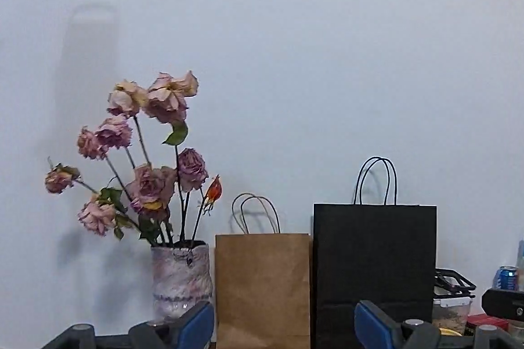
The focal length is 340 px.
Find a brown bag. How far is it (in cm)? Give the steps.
Location: (260, 272)
Edges: (214, 275), (309, 275)
Size in the image = 309 - 214 = 95 px
Real size ≈ 20.9 cm
Distance from the camera = focal length · real size / size in the image = 340 · 20.9 / 95 = 74.8 cm
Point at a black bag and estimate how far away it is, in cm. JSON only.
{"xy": [376, 253], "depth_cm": 65.9}
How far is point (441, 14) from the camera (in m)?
0.724
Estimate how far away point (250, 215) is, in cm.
76.1
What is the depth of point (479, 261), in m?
0.774
